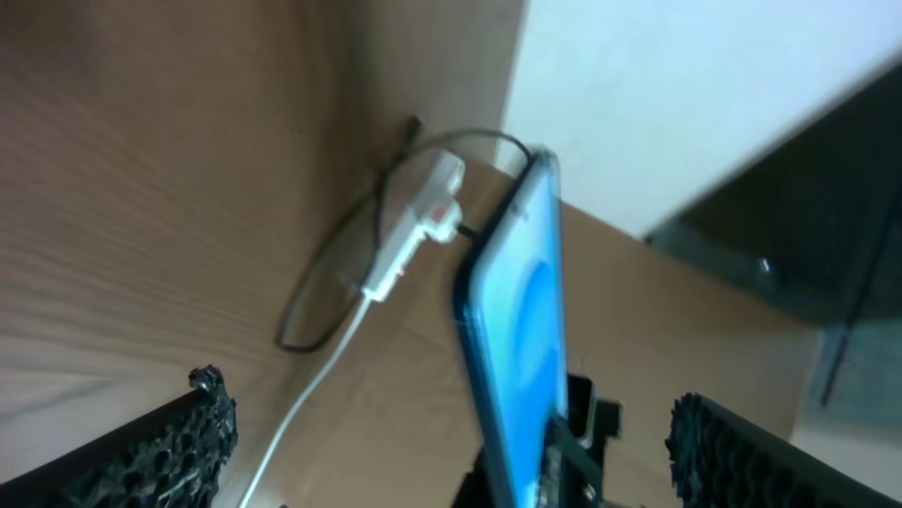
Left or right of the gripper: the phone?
right
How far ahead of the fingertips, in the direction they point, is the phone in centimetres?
4.3 cm
